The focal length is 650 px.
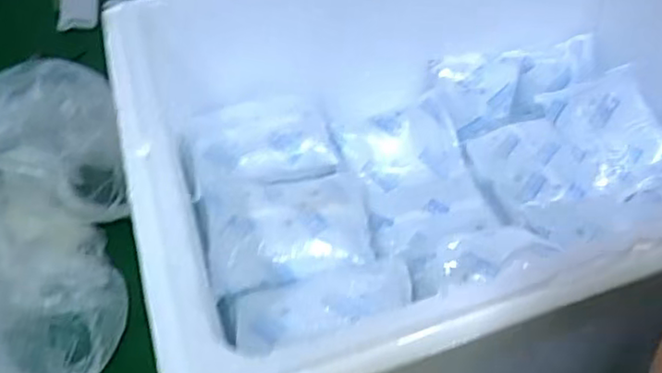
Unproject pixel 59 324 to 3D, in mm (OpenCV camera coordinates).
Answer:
(-287, 146, 735)

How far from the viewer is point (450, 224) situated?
651 millimetres

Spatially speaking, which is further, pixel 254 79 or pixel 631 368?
pixel 254 79

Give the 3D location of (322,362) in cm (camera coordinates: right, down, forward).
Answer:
(-0.4, 9.6, 36.5)

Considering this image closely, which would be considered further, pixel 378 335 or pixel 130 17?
pixel 130 17

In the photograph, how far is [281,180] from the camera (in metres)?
0.655

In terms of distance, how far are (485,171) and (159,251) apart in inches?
15.75

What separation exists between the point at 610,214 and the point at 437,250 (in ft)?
0.690

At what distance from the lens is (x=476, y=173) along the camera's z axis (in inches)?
28.00

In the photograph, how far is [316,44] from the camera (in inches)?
28.86

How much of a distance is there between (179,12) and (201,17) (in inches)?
0.87

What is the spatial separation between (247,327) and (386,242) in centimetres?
16.5

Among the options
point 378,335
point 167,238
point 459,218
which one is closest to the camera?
point 378,335

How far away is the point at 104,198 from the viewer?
840 millimetres

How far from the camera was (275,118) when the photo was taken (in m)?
0.687

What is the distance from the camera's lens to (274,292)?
0.565 metres

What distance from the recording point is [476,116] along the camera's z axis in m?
0.789

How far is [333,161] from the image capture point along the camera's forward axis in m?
0.661

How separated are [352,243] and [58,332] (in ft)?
1.144

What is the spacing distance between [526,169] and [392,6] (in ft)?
0.775

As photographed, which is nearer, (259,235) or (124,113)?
(124,113)

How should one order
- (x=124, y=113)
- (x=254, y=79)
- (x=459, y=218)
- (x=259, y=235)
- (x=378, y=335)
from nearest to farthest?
(x=378, y=335)
(x=124, y=113)
(x=259, y=235)
(x=459, y=218)
(x=254, y=79)

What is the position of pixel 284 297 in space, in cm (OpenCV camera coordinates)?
(-3.7, 9.0, 55.0)
